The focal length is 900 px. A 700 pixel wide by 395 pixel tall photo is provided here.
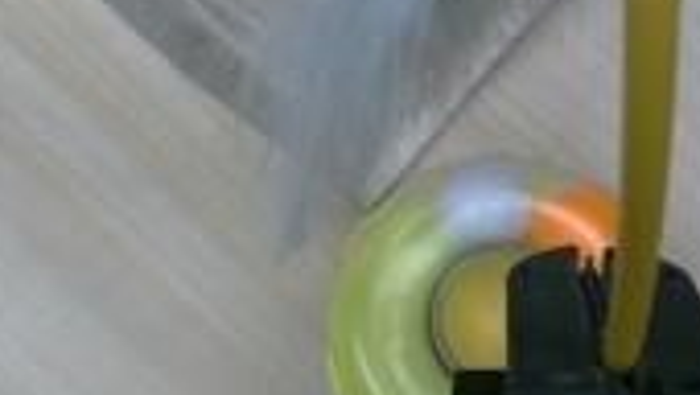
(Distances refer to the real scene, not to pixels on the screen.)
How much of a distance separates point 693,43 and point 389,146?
0.353 ft

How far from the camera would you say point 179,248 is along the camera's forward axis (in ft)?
0.969

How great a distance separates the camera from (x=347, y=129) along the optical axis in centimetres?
29.3

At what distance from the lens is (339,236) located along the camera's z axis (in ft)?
0.957

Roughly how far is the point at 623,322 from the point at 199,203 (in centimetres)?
22.5

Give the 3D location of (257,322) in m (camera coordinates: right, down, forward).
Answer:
(-0.028, 0.040, 0.292)

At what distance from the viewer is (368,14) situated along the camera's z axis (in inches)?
11.62

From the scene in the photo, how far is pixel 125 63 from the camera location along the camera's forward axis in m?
0.301

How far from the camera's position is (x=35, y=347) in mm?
296

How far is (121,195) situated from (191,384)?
63mm

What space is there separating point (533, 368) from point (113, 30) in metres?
0.246

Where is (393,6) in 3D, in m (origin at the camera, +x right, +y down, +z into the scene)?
(0.015, -0.061, 0.294)

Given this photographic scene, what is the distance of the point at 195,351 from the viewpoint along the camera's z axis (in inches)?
11.50

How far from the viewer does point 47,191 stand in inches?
11.80

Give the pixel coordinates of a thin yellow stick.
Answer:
[648,39]
